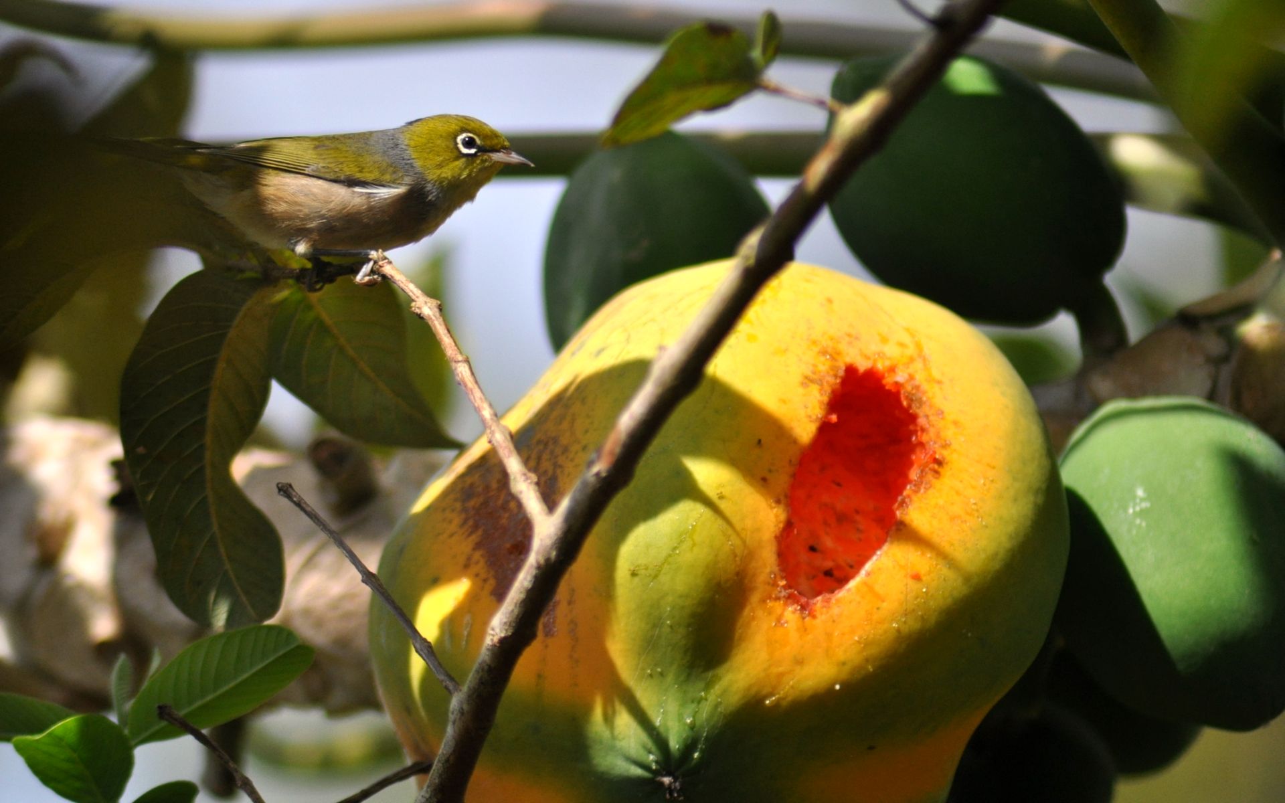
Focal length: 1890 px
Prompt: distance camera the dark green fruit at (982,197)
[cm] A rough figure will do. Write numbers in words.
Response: Fifty-one centimetres

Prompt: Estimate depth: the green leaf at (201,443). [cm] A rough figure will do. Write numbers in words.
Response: Forty-six centimetres

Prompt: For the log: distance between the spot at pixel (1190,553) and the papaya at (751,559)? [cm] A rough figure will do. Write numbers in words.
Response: Twelve centimetres

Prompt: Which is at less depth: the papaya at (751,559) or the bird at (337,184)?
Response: The papaya

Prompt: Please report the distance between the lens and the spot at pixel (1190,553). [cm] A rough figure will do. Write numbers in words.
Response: Forty-three centimetres

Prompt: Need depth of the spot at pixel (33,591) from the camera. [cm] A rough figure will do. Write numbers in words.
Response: Fifty-nine centimetres

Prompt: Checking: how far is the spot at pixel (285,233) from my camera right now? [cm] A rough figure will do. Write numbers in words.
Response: Fifty centimetres

